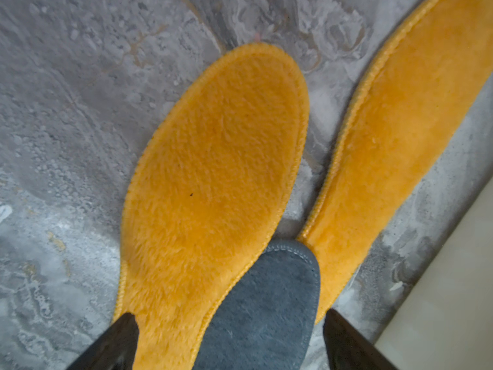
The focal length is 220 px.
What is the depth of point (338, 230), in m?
0.137
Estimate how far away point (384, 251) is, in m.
0.167
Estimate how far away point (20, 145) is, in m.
0.093
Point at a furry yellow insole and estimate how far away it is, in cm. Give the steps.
Pixel: (215, 173)
Edges: (132, 177), (263, 249)
Apparent size = sqrt((263 - 132)**2 + (249 - 177)**2) = 149 px
Real size ~ 7.8 cm
Depth = focal length * real size / apparent size = 220 * 7.8 / 149 = 11.5 cm
